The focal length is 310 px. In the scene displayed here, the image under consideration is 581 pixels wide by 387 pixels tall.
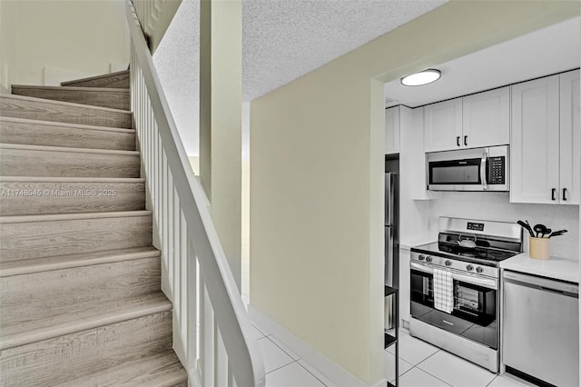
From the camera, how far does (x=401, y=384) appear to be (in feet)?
7.82

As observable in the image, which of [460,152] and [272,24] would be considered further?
[460,152]

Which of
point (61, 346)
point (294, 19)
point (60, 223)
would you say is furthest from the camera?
point (294, 19)

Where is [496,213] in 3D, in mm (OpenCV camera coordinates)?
(2080, 197, 3127)

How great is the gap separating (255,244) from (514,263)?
2.39m

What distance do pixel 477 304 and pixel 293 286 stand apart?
1.60 meters

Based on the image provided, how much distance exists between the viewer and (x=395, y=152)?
3.38 meters

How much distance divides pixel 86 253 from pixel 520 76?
10.8ft

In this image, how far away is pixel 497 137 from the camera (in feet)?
9.21

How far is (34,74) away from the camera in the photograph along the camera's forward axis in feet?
10.1

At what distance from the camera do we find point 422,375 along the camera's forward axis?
251 cm

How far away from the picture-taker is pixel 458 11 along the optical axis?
1586 millimetres

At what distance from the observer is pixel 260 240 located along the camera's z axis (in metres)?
3.32

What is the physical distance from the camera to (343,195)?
7.64ft

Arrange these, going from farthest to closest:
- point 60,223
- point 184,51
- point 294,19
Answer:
1. point 184,51
2. point 294,19
3. point 60,223

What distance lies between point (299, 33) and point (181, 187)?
53.1 inches

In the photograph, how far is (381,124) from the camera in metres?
2.14

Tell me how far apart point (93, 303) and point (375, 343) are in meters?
1.75

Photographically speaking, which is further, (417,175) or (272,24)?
(417,175)

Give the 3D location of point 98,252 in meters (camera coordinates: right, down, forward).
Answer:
(-0.95, 0.29, 1.54)

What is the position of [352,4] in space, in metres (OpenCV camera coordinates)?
(0.32, -0.98, 1.61)

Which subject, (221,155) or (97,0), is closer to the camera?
(221,155)

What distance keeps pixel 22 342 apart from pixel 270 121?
8.24ft
